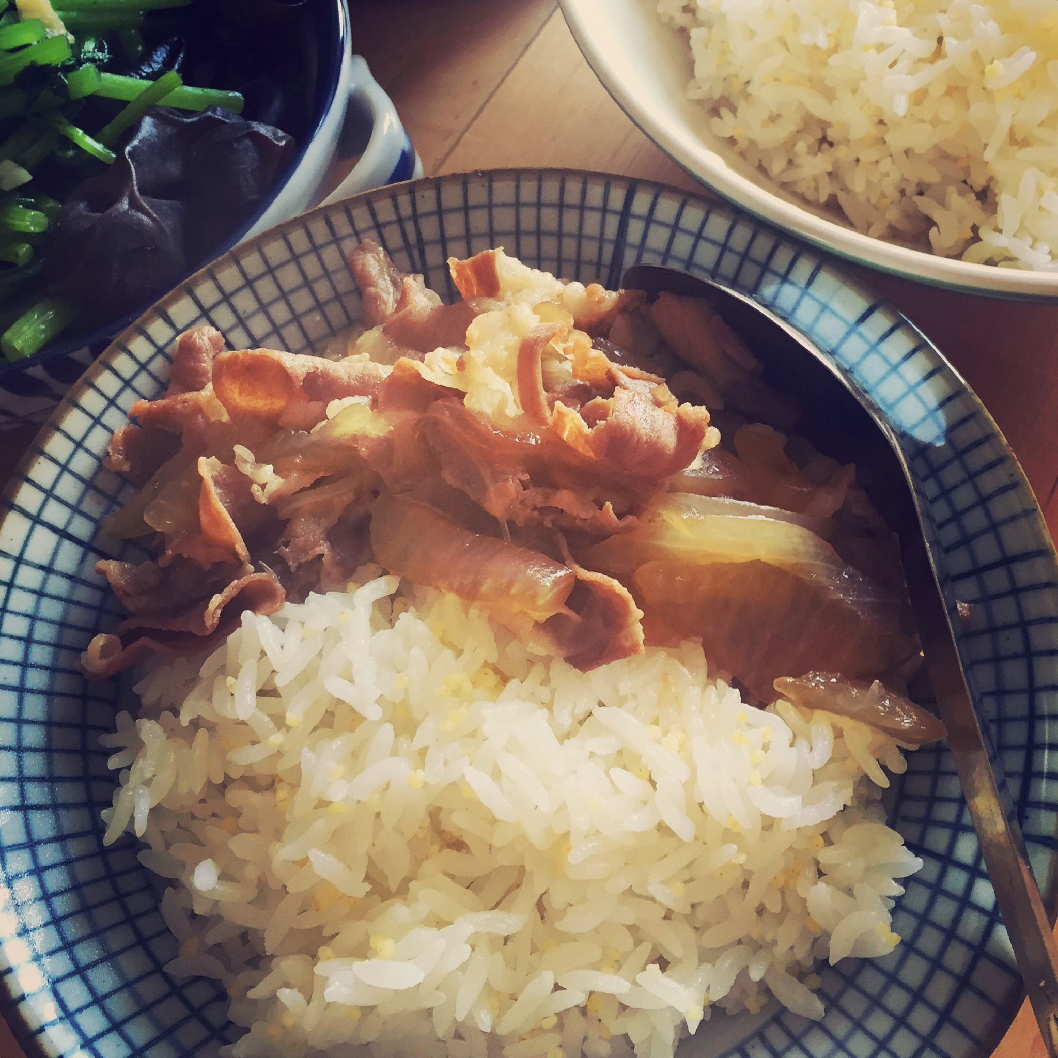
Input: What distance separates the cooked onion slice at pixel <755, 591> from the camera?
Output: approx. 23.1 cm
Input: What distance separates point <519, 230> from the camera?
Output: approx. 26.7 cm
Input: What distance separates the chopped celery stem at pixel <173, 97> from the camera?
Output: approx. 28.4 cm
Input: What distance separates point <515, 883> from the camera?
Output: approx. 22.8 cm
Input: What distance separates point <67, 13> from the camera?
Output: approx. 28.6 cm
